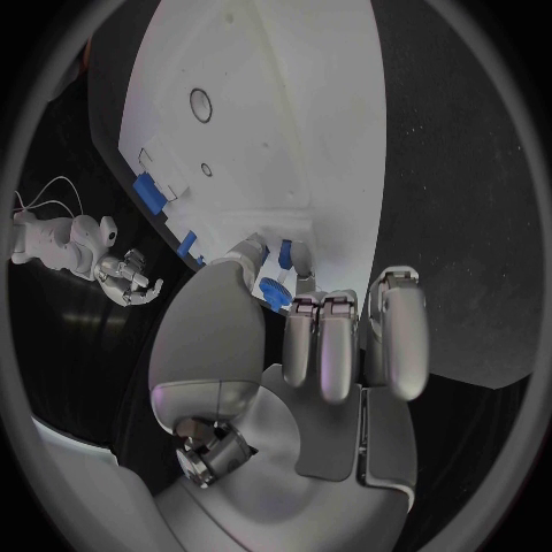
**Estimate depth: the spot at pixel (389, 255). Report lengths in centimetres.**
10.9 cm from the camera.

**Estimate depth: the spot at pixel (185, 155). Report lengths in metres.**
The spot at pixel (185, 155) sits about 0.116 m away.

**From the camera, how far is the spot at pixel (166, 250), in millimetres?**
856 mm or so.

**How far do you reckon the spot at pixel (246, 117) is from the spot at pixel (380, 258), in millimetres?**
Approximately 132 mm.

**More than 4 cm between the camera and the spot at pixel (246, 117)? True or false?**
True.

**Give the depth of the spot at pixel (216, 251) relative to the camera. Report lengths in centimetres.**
Estimated at 26.6 cm.

